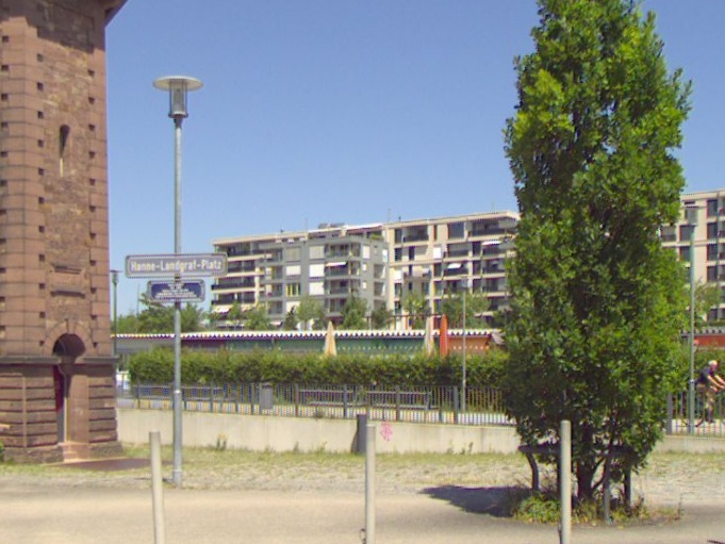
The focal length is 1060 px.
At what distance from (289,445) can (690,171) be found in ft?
66.7

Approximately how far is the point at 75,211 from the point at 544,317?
2022 cm

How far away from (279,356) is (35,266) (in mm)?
21442

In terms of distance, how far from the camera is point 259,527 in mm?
8672

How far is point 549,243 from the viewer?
9.78 m

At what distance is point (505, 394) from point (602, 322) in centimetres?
127

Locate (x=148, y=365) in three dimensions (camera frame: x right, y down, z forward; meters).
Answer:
(-11.25, 4.73, 54.38)

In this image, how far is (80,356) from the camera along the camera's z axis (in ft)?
89.6

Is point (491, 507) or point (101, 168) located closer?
point (491, 507)

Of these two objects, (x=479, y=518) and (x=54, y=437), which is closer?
(x=479, y=518)

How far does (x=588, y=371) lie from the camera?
955 cm

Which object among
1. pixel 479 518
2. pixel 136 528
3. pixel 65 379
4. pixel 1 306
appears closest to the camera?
pixel 136 528

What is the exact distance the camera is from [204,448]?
3035 cm

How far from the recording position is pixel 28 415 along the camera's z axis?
83.0 ft

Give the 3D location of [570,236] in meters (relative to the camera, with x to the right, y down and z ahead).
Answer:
(1.83, -0.29, 9.68)

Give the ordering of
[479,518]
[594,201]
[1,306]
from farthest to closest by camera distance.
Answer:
[1,306] → [594,201] → [479,518]

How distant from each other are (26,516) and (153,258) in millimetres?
4076

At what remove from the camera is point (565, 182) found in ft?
33.8

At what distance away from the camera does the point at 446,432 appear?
2546cm

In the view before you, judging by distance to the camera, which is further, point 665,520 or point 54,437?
point 54,437

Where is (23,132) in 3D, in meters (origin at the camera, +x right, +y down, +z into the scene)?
(-8.46, -3.34, 26.09)

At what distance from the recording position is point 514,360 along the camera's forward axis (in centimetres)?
993

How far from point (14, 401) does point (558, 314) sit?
750 inches
